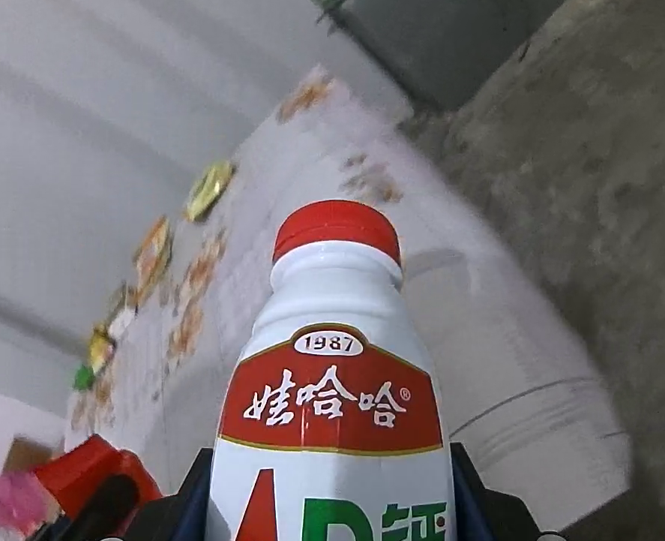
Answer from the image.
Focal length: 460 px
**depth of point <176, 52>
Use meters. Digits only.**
0.987

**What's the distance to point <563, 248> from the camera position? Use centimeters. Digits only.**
73.9

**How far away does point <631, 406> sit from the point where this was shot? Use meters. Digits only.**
0.539

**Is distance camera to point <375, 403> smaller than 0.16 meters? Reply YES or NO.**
YES.

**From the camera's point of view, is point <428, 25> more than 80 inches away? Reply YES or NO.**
NO.

